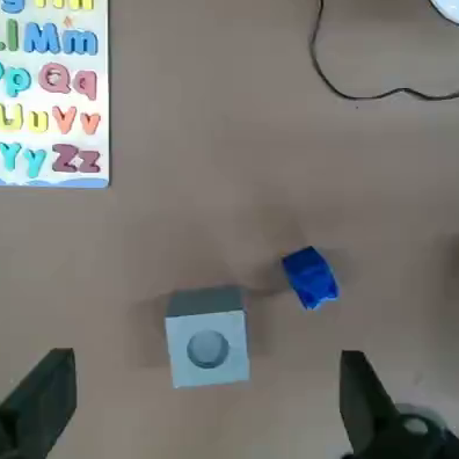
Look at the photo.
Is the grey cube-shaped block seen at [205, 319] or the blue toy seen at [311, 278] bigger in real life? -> The grey cube-shaped block
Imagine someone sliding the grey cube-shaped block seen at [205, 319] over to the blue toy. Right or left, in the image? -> Right
